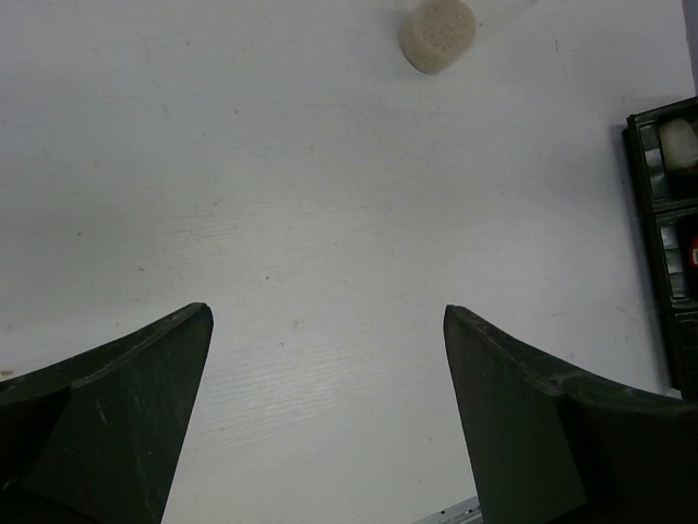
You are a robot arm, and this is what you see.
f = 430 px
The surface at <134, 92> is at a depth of 32.0 centimeters.
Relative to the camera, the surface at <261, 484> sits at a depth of 34.0 centimeters.
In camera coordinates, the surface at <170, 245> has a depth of 32.4 centimeters.
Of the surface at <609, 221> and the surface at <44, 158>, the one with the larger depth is the surface at <609, 221>.
